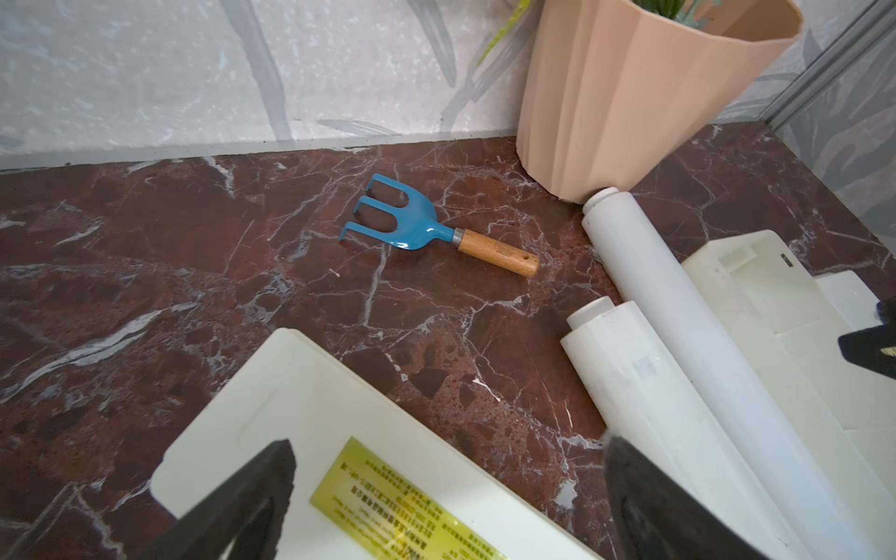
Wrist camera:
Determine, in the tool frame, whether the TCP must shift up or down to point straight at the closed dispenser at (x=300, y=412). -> Down
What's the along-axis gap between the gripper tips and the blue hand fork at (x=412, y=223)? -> 23.4 centimetres
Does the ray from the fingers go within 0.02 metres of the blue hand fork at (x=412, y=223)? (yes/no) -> No
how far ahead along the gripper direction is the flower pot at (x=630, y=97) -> 22.4 centimetres
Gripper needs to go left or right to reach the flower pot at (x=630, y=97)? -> Right
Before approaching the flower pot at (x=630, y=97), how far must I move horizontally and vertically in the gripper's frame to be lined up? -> Right by 14.8 centimetres and up by 9.6 centimetres
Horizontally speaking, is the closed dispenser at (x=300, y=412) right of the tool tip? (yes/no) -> No
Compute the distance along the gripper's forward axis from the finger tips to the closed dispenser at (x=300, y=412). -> 5.0 centimetres
